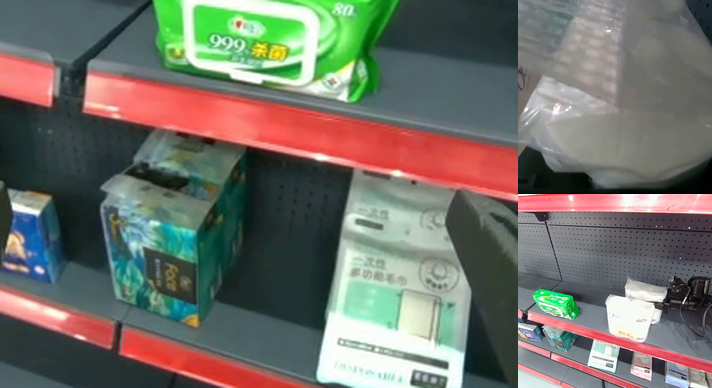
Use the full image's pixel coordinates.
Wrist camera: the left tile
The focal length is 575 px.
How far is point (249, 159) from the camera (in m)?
0.866
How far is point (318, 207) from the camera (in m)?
0.866
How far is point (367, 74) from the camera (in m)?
0.489
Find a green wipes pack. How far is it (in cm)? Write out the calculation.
Location: (270, 14)
Endpoints: (153, 8), (381, 32)
Size in pixels = √((381 - 153)² + (32 - 8)²) = 229 px
Real size ≈ 18.9 cm
Distance = focal length · real size / size in pixels = 575 · 18.9 / 229 = 47.5 cm
